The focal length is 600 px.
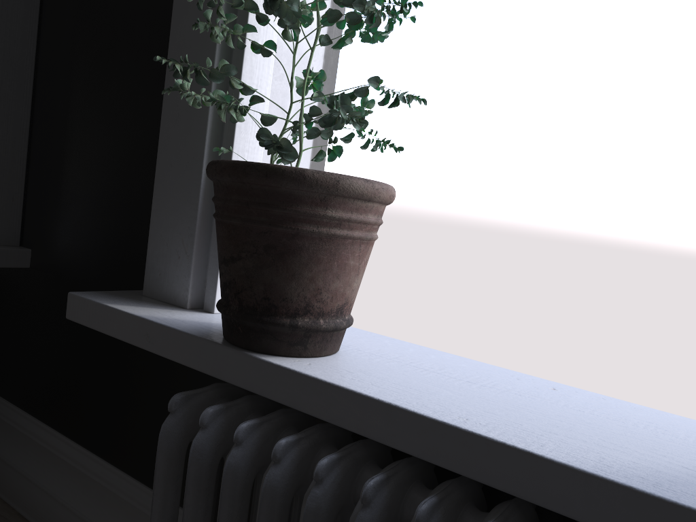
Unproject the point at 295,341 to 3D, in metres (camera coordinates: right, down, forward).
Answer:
(-0.10, 0.13, 1.11)

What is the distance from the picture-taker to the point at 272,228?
1.05 metres

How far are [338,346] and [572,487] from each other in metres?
0.54

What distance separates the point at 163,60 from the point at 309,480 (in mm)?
750

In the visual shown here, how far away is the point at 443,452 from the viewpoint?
0.87m

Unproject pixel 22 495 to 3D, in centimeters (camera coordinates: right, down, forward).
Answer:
(-114, 77, 210)

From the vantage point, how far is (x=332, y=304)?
1.12m

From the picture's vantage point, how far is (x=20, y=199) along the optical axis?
217 cm

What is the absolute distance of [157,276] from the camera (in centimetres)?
151

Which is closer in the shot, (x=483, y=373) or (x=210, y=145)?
(x=483, y=373)

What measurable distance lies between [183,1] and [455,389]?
1.11 metres

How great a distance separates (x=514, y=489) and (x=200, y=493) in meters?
0.55

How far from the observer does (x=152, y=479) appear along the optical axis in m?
1.74

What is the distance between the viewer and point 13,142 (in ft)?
6.94

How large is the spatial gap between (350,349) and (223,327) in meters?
0.26

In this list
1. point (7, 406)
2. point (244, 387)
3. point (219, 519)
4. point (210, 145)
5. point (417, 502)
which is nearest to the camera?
point (417, 502)

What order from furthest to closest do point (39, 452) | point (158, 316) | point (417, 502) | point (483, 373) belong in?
point (39, 452) > point (158, 316) > point (483, 373) > point (417, 502)

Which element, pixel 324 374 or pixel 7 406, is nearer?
pixel 324 374

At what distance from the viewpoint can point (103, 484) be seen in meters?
1.85

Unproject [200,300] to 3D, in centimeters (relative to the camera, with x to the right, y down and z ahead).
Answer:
(-36, 7, 147)

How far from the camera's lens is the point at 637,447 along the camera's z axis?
87 cm

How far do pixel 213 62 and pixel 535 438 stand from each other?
42.0 inches

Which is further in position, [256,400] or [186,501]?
[256,400]
